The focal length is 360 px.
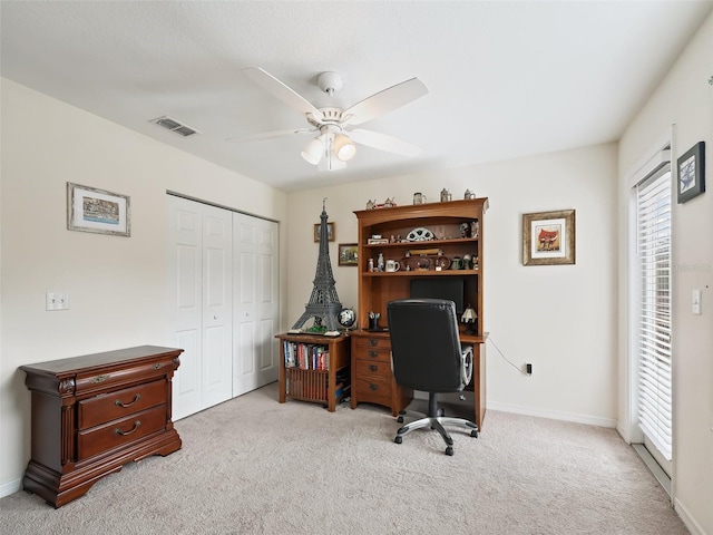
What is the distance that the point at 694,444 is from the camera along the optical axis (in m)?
1.75

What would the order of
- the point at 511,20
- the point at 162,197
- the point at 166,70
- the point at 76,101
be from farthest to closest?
the point at 162,197 → the point at 76,101 → the point at 166,70 → the point at 511,20

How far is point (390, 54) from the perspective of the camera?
74.9 inches

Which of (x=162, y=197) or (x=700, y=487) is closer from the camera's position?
(x=700, y=487)

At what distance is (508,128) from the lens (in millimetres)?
2834

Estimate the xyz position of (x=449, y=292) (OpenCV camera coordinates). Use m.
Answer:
(0.92, 0.25, 3.58)

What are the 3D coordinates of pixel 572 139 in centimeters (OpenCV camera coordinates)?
(183, -108, 305)

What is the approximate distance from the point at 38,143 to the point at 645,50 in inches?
141

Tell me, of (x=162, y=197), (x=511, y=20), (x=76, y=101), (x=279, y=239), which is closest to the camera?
(x=511, y=20)

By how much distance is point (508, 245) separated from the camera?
3498 mm

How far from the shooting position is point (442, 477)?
2.31 m

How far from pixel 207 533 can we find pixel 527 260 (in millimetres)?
3178

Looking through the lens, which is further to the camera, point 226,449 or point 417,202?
point 417,202

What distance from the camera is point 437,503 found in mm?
2049

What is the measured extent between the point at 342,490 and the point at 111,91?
2.88 meters

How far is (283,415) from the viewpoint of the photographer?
3.40 meters

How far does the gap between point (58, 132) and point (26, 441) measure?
78.6 inches

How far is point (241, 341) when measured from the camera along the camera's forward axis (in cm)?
405

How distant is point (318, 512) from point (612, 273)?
296 cm

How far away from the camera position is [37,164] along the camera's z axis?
2301 millimetres

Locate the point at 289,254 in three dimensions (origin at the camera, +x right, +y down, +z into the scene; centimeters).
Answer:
(-89, -17, 473)

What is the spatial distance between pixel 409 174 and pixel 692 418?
3.04 meters

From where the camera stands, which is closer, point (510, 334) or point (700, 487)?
point (700, 487)
